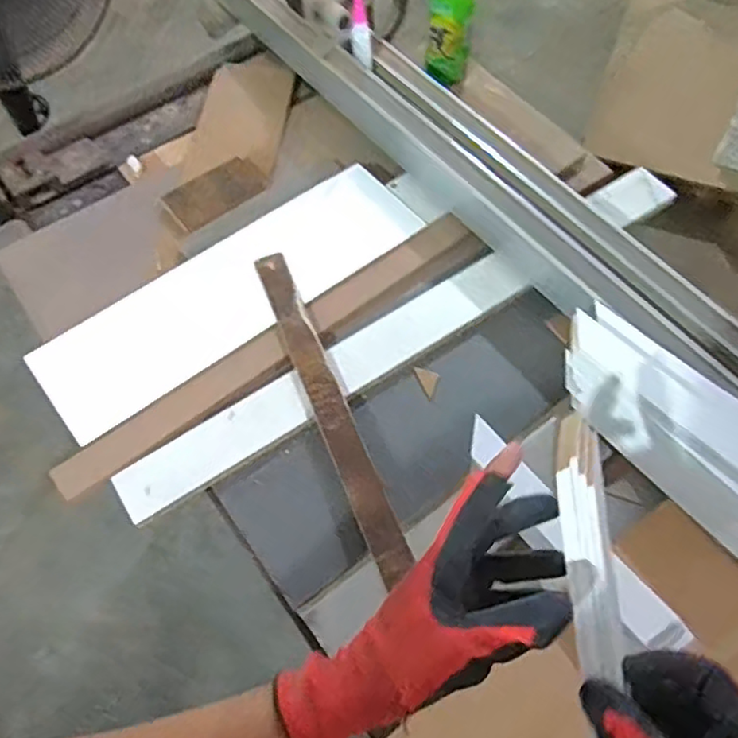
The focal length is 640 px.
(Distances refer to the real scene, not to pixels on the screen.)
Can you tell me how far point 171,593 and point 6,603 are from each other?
0.374 metres

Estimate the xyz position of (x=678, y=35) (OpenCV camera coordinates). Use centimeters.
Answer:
(98.7, -105.5, 210.1)

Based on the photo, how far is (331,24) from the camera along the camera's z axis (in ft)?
2.952

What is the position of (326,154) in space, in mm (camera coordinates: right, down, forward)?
(-60, -303, 935)

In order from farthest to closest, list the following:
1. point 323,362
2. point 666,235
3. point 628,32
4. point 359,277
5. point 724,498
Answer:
point 628,32 > point 666,235 > point 359,277 > point 323,362 > point 724,498

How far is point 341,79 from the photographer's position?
2.994 feet

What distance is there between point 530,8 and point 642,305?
2.029m

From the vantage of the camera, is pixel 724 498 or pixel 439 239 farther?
pixel 439 239

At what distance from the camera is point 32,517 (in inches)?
62.38

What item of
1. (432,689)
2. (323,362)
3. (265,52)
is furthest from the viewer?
(265,52)

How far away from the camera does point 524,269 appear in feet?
2.563

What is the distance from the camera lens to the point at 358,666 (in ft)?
1.122

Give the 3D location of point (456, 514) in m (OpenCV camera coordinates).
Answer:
(0.051, 0.086, 0.368)

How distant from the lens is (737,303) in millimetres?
1573

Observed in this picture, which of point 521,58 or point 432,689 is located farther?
point 521,58

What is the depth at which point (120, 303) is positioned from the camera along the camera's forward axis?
0.788 m

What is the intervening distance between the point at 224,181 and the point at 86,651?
115.6 cm

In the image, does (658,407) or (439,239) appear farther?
(439,239)

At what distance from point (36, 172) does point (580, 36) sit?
194.6 centimetres

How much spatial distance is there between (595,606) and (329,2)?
2.775ft

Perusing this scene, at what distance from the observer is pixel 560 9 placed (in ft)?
7.545

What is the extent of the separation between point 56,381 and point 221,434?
199mm

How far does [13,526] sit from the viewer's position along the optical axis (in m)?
1.581
